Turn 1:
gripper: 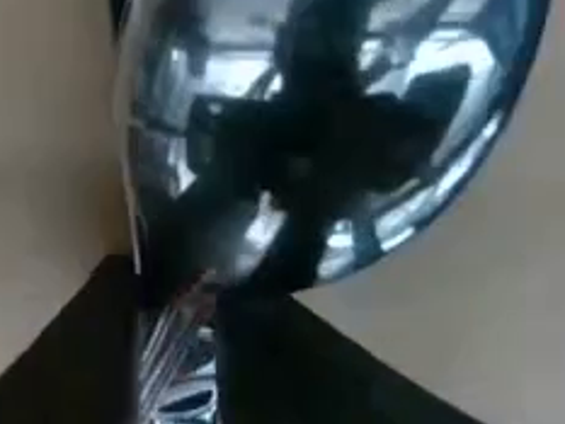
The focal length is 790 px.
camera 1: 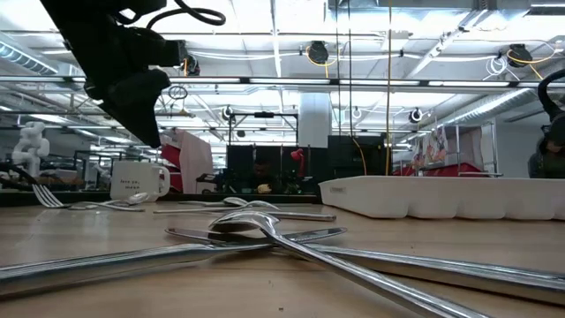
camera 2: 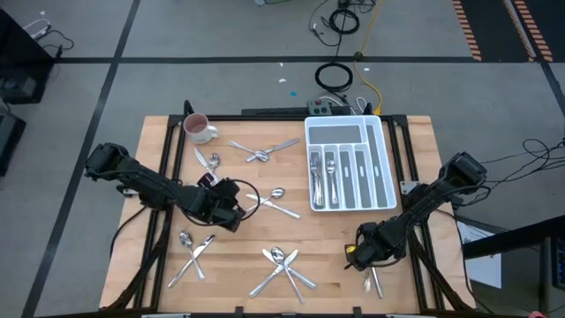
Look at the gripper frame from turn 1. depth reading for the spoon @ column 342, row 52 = 7.9 centimetres
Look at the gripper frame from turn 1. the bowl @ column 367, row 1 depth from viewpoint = 7.7 centimetres
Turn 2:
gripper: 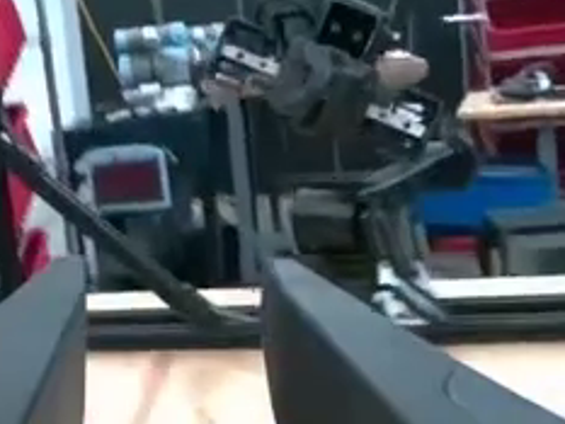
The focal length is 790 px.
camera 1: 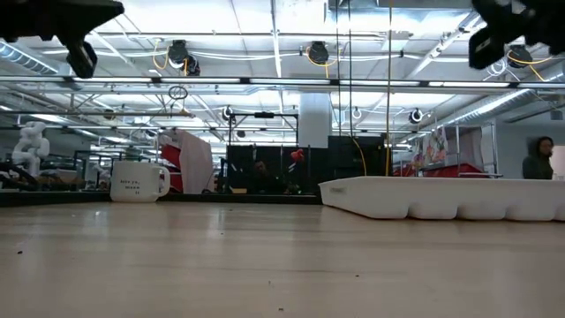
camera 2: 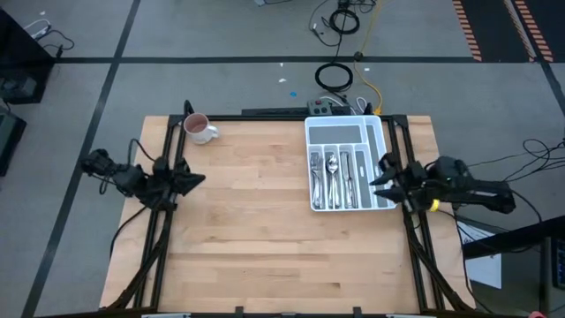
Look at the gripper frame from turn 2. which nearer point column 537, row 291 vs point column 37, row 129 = point column 537, row 291
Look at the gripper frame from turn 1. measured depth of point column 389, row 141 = 8.4 centimetres
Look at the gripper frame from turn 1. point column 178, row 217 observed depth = 8.5 centimetres
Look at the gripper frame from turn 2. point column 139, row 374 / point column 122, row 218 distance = 240.2 centimetres
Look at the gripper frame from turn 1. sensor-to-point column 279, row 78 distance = 7.8 centimetres
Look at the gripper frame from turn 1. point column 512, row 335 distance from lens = 12.2 centimetres
